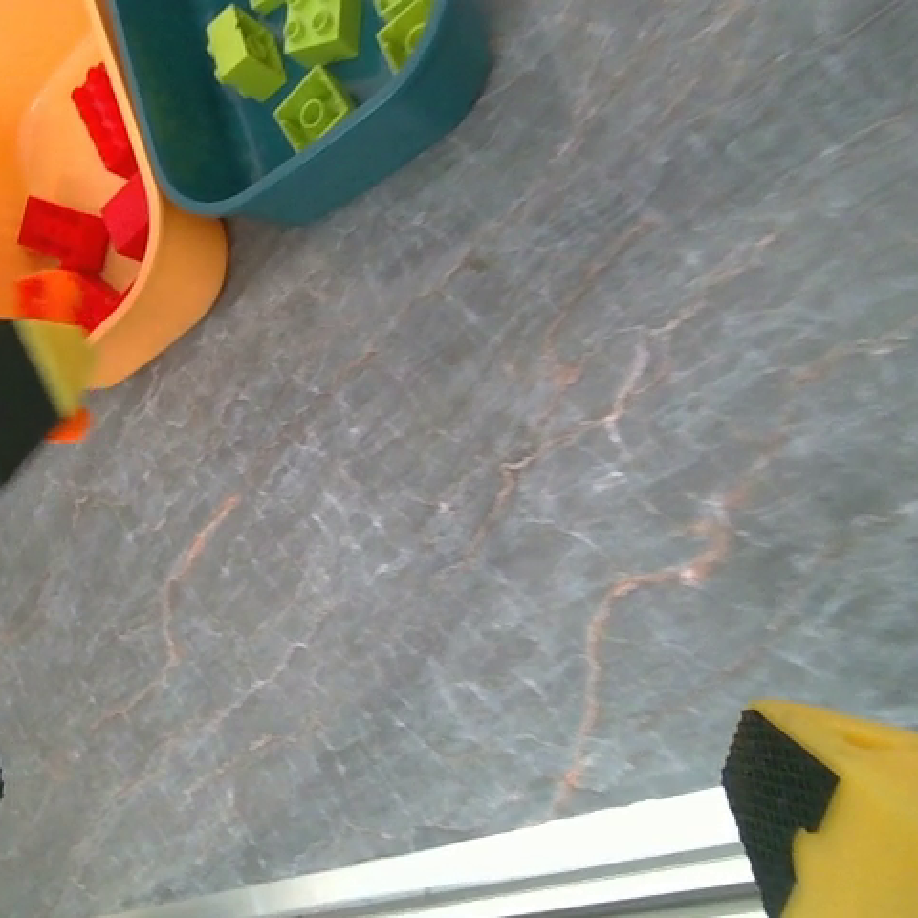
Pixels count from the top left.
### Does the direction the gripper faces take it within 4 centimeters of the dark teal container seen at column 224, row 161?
No

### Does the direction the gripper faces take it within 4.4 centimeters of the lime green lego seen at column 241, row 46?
No

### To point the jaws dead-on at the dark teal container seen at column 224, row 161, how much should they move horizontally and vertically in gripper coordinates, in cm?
Left 7.0 centimeters and up 3.9 centimeters

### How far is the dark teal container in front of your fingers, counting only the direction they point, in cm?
Around 34.7 centimeters

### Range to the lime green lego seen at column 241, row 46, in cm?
Around 36.4 centimeters

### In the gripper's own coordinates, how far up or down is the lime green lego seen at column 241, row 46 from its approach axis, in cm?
Up 9.2 centimeters

